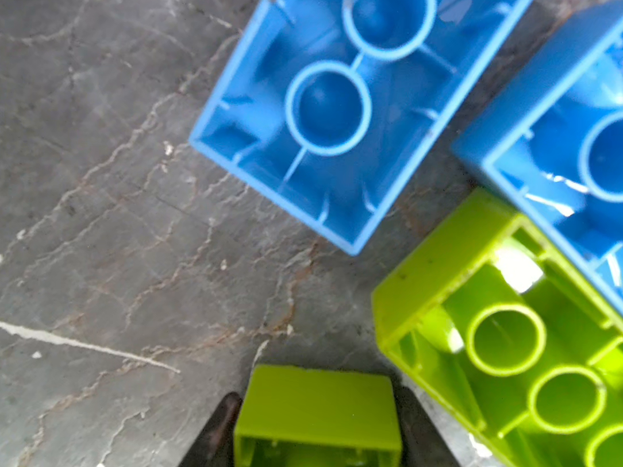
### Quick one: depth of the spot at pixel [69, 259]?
About 9.4 centimeters

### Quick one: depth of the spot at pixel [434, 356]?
About 7.7 centimeters

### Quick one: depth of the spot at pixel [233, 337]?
About 9.7 centimeters

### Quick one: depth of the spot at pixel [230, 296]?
About 9.4 centimeters

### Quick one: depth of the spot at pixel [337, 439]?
About 7.8 centimeters

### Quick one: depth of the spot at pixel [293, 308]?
About 9.4 centimeters

